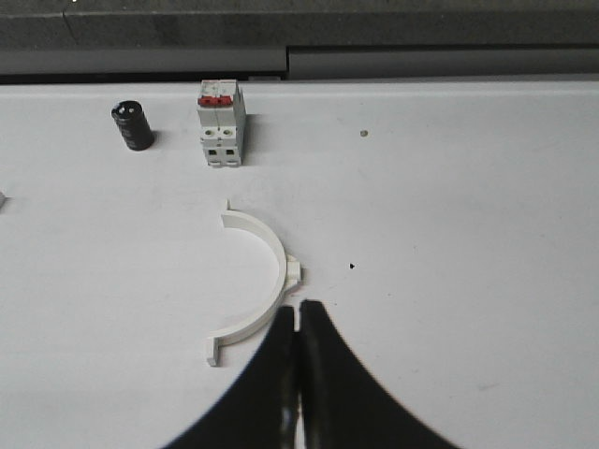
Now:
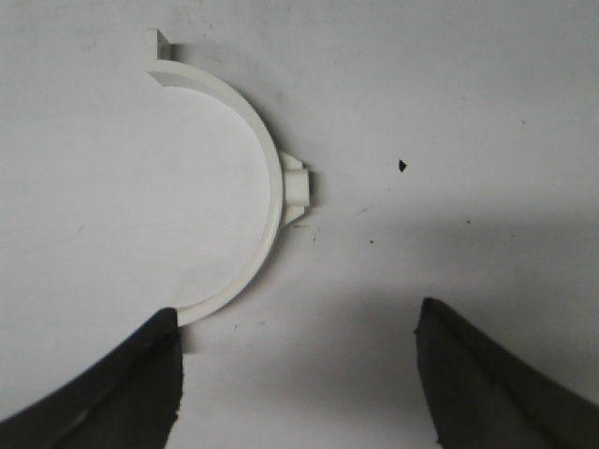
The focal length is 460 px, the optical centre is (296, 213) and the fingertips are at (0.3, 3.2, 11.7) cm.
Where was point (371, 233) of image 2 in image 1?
[335, 299]
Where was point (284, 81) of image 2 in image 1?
[289, 226]
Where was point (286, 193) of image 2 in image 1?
[288, 271]
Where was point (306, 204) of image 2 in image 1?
[298, 279]
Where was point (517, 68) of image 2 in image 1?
[410, 223]
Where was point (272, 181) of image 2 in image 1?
[281, 265]
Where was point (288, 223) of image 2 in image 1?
[287, 289]
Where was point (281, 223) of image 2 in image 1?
[283, 288]
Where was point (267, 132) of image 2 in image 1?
[280, 242]
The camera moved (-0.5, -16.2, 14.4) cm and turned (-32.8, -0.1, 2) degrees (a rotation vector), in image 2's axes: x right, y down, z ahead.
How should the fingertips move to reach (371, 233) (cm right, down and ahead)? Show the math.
Same point in image 1: (335, 299)
Lens distortion: small
Corrected for the turn = (335, 299) rotated by (32.8, 0.1, -2) degrees = (337, 24)
Shift in y = 24 - 233 = -209 px
Pixels from centre = 24 - 213 = -189 px
Depth = (focal length * move down - pixels from centre * move ahead) / shift = (460 * (-16.2) - (-189) * 14.4) / (-209) = (-7452 - (-2721.6)) / (-209) = -4730.4 / (-209) = 22.6 cm
Right of the camera = (x - centre x) * depth / focal length = (371 - 296) * 22.6 / 460 = 3.7 cm
Down from the camera = (y - centre y) * depth / focal length = (233 - 213) * 22.6 / 460 = 1.0 cm
From the fingertips = (right, down, depth) - fingertips = (3.7, 1.0, 22.6) - (0.3, 3.2, 11.7) = (3.4, -2.2, 10.9) cm
Would closing now pinch that exact spot? no
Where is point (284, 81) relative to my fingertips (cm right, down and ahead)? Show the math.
Same point in image 1: (289, 226)
Lens distortion: small
Corrected for the turn = (289, 226) rotated by (32.8, 0.1, -2) degrees = (284, -65)
Shift in y = -65 - 81 = -146 px
Pixels from centre = -65 - 213 = -278 px
Depth = (focal length * move down - pixels from centre * move ahead) / shift = (460 * (-16.2) - (-278) * 14.4) / (-146) = (-7452 - (-4003.2)) / (-146) = -3448.8 / (-146) = 23.6 cm
Right of the camera = (x - centre x) * depth / focal length = (284 - 296) * 23.6 / 460 = -0.6 cm
Down from the camera = (y - centre y) * depth / focal length = (81 - 213) * 23.6 / 460 = -6.8 cm
From the fingertips = (right, down, depth) - fingertips = (-0.6, -6.8, 23.6) - (0.3, 3.2, 11.7) = (-0.9, -10.0, 11.9) cm
Would closing now pinch that exact spot? no
